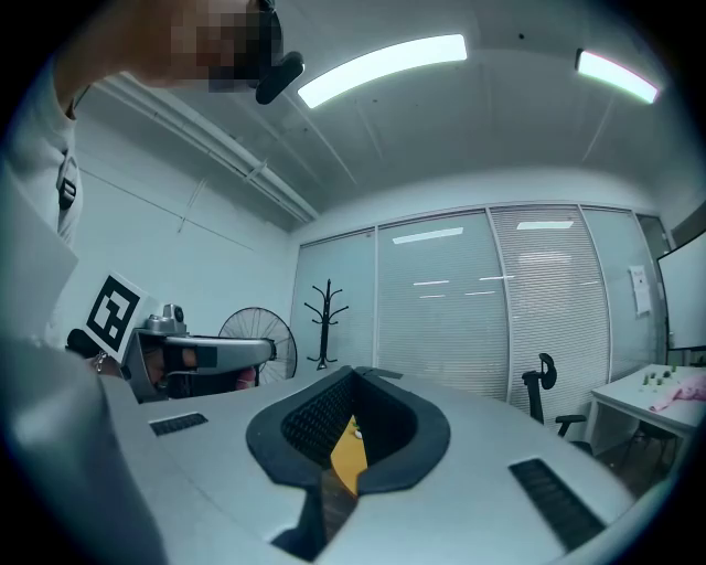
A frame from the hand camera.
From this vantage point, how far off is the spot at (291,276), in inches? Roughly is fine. Roughly 79 inches
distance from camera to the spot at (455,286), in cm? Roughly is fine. Roughly 120 centimeters
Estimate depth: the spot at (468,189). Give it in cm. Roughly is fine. Roughly 129 centimeters
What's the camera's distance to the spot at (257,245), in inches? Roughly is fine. Roughly 68 inches
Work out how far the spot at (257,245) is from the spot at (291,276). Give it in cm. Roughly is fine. Roughly 55 centimeters
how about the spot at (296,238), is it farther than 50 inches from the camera Yes
